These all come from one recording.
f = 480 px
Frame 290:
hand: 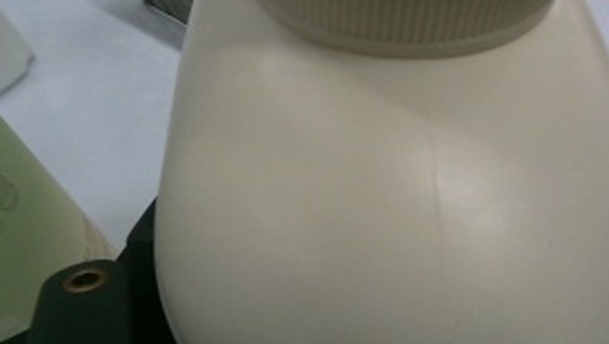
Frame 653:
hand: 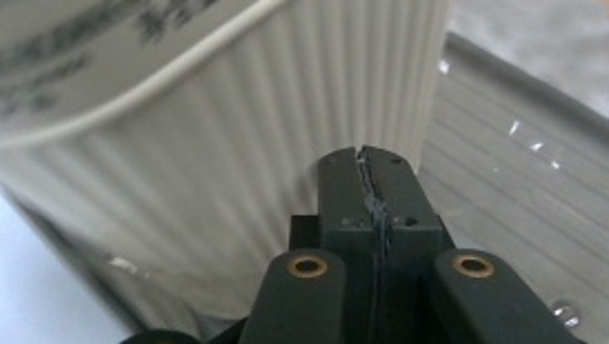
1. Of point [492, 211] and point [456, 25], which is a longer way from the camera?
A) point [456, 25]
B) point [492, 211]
A)
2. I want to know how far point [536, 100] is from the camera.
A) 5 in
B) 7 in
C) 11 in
B)
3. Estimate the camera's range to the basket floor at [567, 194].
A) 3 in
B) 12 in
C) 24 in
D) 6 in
D)
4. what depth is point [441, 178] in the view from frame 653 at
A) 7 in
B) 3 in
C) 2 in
A)
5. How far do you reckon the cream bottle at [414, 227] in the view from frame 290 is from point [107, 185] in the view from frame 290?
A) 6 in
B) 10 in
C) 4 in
B)
